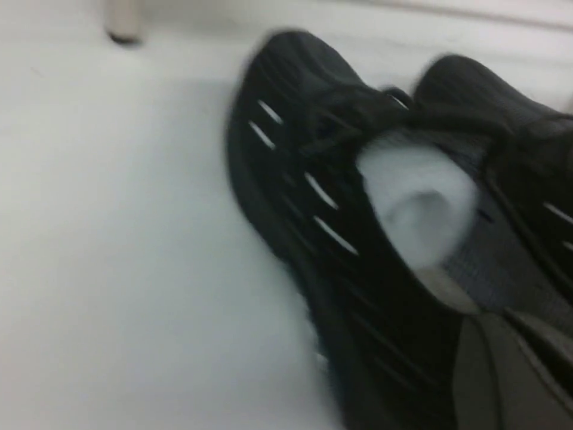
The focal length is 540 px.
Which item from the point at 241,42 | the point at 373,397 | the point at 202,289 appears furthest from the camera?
the point at 241,42

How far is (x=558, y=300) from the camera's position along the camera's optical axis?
23.5cm

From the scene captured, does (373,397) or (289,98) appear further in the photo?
(289,98)

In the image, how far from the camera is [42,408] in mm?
213

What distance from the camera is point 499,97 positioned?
342mm

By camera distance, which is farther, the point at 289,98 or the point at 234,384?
the point at 289,98

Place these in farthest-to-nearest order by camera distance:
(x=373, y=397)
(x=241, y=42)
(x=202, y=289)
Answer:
(x=241, y=42) → (x=202, y=289) → (x=373, y=397)

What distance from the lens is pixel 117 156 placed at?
0.300 m

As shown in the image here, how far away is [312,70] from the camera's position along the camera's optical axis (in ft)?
0.998

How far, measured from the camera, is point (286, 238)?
0.853 ft

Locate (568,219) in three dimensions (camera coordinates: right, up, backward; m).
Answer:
(0.142, -0.002, -0.272)

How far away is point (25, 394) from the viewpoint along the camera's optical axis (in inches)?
8.45

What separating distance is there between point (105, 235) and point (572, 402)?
22.8cm

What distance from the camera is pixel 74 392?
8.65 inches

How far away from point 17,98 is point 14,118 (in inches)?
0.63

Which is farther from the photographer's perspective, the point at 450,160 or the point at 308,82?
the point at 308,82

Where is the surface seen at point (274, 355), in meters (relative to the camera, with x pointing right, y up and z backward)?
(-0.005, -0.065, -0.249)

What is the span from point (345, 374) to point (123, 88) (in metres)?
0.219

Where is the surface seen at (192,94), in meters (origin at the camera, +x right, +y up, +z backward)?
(-0.060, 0.077, -0.346)

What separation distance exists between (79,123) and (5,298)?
0.114 m

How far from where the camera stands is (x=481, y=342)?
4.03 inches

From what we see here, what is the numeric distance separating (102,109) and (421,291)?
21.7cm

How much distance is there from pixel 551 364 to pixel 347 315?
135mm
